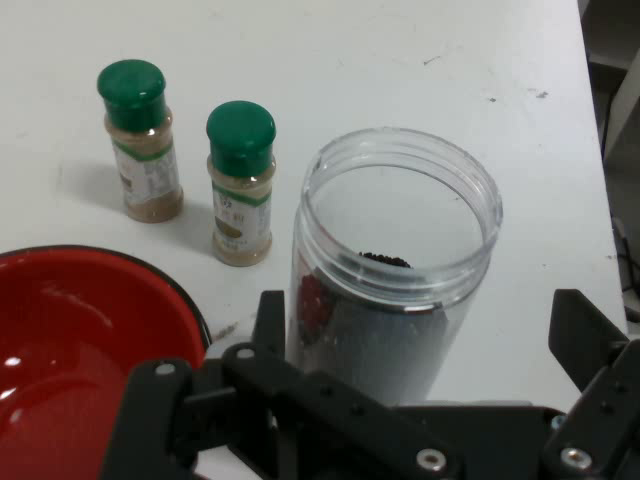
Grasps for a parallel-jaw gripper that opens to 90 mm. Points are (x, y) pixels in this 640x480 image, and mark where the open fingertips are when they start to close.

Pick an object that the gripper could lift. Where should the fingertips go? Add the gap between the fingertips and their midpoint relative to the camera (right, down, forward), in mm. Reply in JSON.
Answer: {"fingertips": [[86, 128], [190, 115]], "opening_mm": 59, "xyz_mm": [-106, -69, 356]}

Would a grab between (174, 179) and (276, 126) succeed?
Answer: Yes

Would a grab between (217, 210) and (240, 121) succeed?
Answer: Yes

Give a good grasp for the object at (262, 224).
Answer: [[187, 164], [294, 163]]

